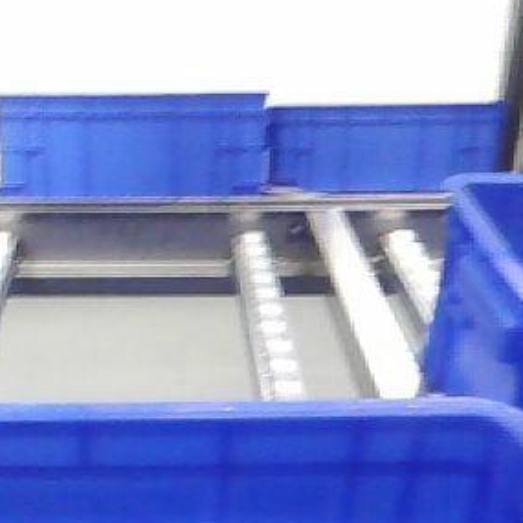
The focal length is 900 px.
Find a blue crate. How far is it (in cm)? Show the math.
Position in the image: (116, 144)
Edge pixels: (1, 147), (263, 144)
Apparent size = sqrt((263 - 1)^2 + (147 - 144)^2) = 262 px
True size ≈ 37.4 cm
Depth = focal length * true size / apparent size = 900 * 37.4 / 262 = 128.5 cm
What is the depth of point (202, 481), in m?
0.442
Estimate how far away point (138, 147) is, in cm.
128.4
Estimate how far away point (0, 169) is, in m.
1.297
